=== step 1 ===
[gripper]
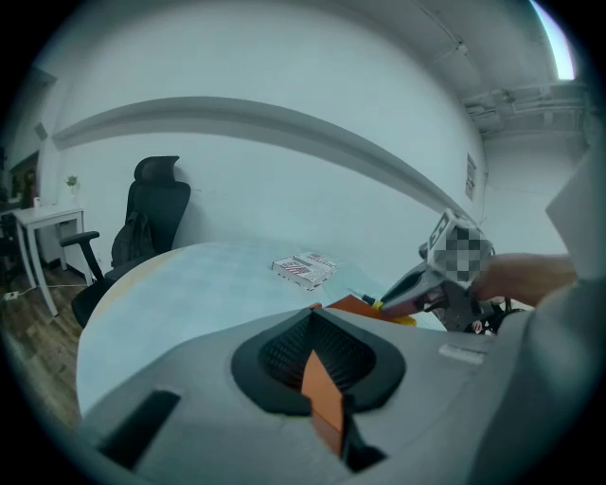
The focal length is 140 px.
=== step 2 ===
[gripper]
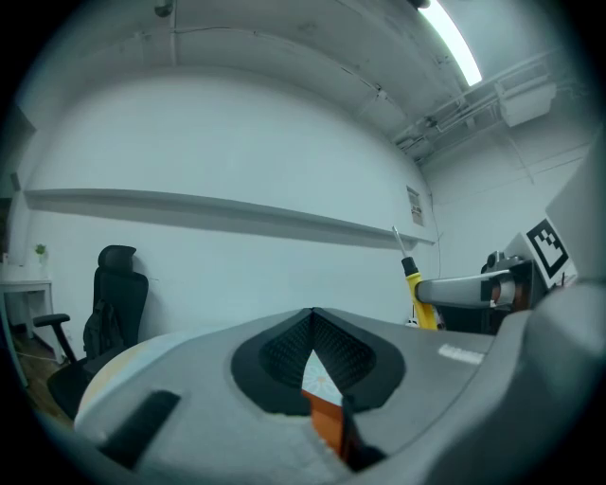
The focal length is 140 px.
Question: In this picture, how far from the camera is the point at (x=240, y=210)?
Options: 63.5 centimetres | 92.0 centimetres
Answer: 92.0 centimetres

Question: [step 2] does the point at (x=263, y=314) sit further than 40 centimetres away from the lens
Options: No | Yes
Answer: Yes

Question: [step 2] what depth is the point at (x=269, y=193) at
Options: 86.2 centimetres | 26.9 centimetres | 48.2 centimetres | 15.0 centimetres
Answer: 86.2 centimetres

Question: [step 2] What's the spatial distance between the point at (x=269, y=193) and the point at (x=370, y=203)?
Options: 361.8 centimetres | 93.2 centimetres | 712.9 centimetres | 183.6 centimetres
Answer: 93.2 centimetres

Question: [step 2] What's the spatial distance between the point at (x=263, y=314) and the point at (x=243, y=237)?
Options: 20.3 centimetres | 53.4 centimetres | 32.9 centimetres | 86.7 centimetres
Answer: 53.4 centimetres

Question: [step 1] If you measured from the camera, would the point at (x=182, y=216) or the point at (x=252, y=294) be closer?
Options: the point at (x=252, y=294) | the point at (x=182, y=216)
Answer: the point at (x=252, y=294)

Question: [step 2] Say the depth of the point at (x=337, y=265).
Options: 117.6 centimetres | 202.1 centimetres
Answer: 117.6 centimetres

